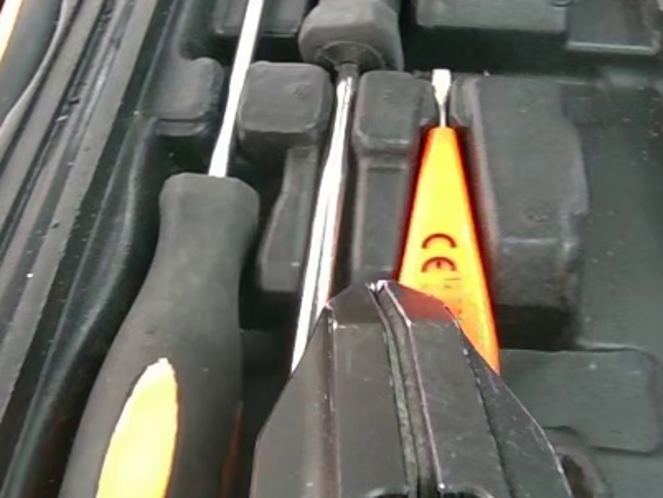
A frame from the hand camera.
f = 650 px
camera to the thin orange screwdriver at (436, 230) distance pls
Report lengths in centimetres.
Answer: 11.2
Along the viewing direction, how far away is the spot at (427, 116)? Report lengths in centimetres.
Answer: 12.7
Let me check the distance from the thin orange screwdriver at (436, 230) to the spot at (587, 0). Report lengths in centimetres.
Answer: 8.4
